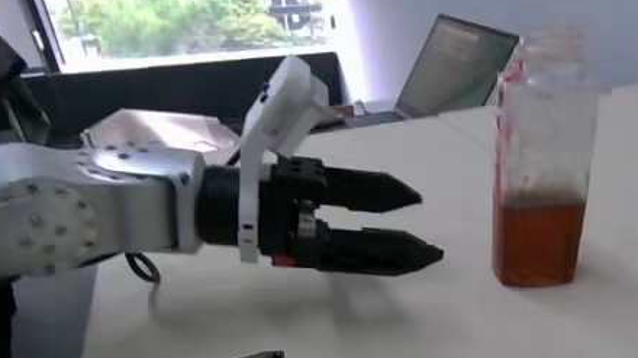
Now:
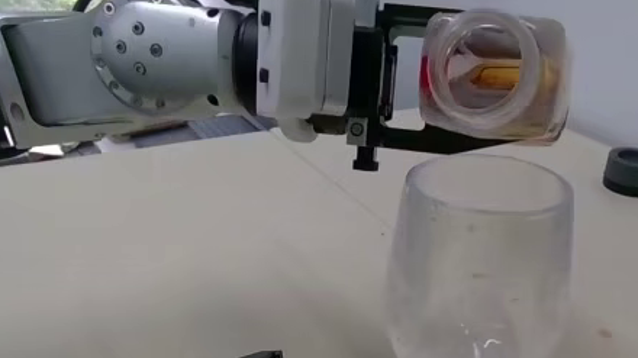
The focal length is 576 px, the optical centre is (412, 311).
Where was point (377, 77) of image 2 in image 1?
moved
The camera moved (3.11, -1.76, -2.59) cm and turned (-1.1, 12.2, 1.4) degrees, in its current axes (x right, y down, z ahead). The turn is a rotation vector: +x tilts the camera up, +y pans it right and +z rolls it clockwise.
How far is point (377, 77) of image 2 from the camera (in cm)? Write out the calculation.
Same point in image 1: it moved, so can't triangulate
Depth by eye ≈ 25.4 cm
